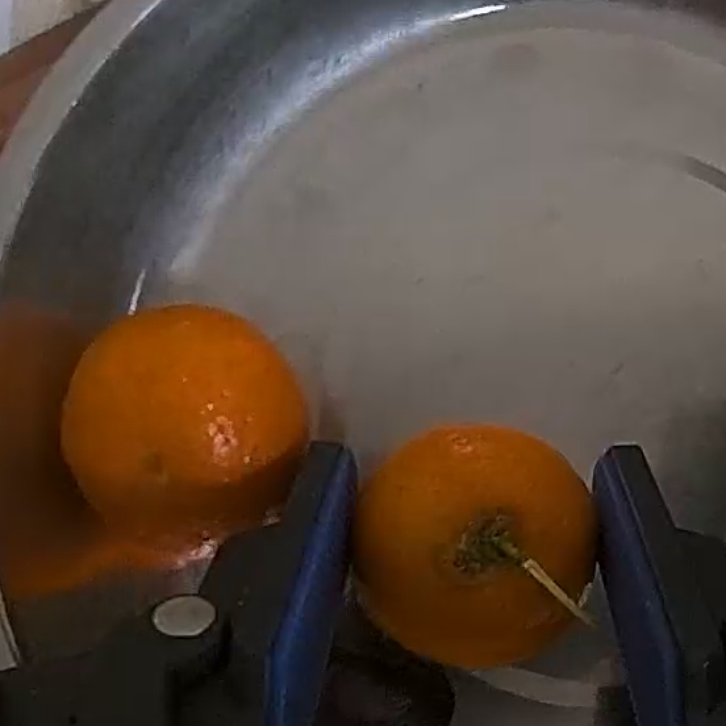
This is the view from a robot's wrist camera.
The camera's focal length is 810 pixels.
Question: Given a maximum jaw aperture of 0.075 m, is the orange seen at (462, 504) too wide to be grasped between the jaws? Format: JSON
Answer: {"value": false}

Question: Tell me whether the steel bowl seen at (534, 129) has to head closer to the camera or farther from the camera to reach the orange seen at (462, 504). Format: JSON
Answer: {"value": "closer"}

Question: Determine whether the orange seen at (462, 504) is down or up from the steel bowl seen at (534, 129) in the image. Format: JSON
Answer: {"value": "down"}

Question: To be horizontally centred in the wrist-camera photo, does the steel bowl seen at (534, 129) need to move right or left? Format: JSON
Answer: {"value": "left"}

